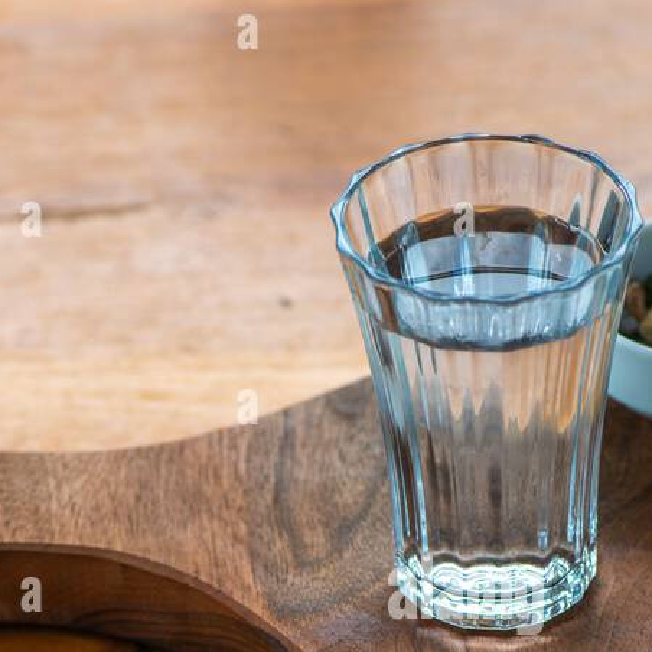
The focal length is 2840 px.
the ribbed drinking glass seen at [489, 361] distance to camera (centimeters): 56.4
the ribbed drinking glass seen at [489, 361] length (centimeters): 10.3
